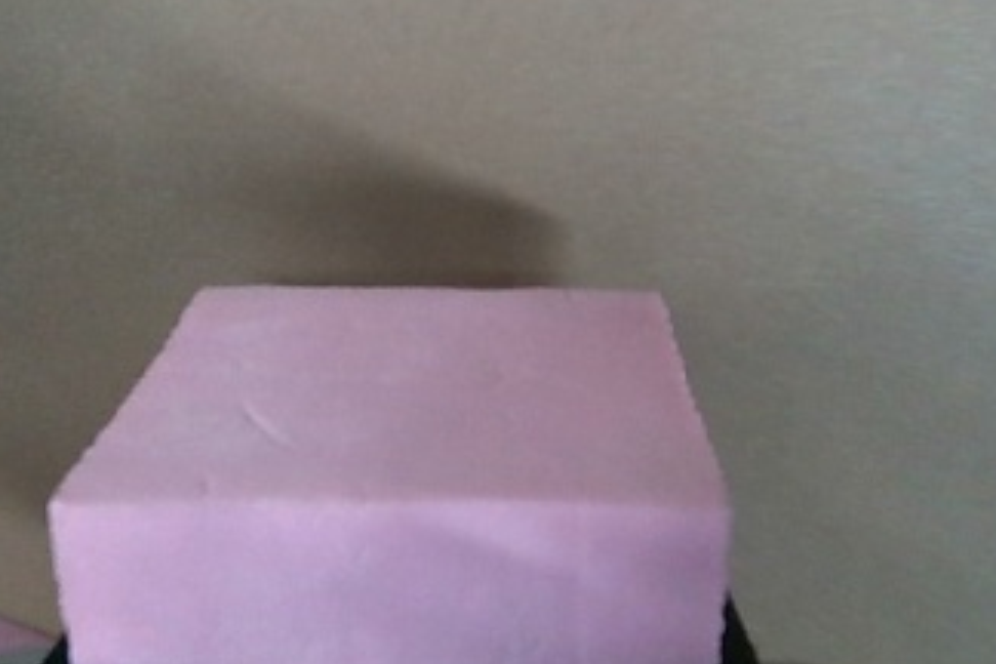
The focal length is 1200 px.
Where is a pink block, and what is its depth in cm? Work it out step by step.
Pixel: (388, 545)
Endpoints: (63, 594), (723, 594)
Size in pixels = 723 - 63 = 660 px
True size ~ 6.4 cm
Distance from the camera = focal length * true size / size in pixels = 1200 * 6.4 / 660 = 11.6 cm
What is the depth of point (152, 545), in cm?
11.3
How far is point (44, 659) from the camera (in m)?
0.123
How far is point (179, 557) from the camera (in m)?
0.113
